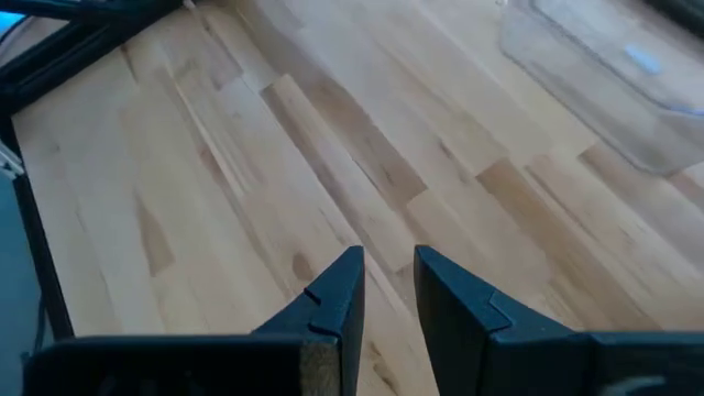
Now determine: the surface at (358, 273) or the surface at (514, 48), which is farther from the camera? The surface at (514, 48).
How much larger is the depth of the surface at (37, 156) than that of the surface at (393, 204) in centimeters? 11.1 cm.
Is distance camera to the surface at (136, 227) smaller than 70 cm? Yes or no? Yes.
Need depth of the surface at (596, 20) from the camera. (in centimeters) 39.7 cm.
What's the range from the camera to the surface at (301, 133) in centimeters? 41.8 cm.
